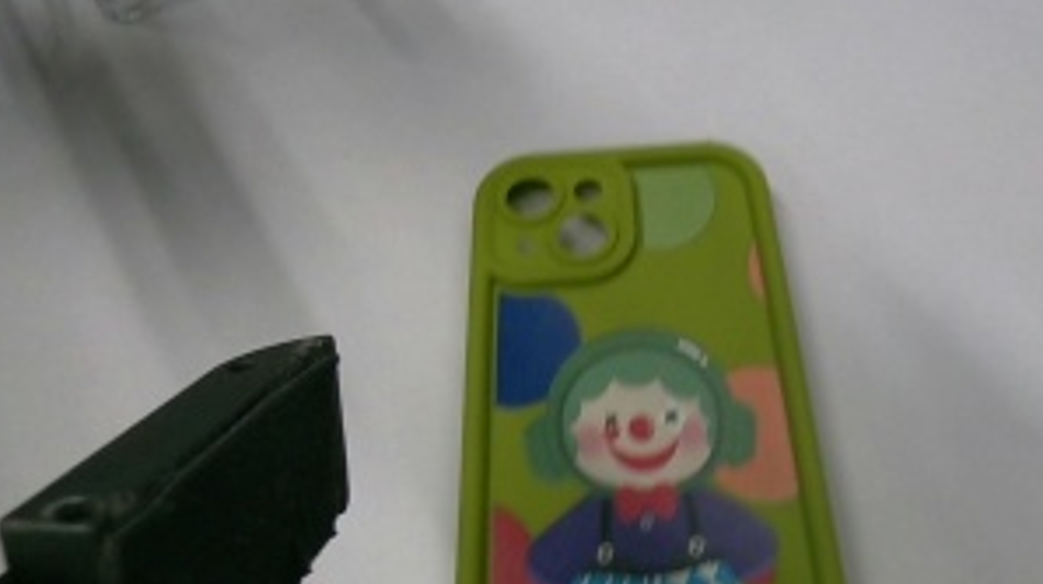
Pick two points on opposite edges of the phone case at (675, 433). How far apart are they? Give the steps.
Actual size ≈ 7.3 cm
Opposite edges: (467, 433), (810, 433)
Apparent size = 810 - 467 = 343 px
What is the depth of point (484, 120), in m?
0.223
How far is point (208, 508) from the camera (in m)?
0.062
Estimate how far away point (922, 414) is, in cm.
17.3
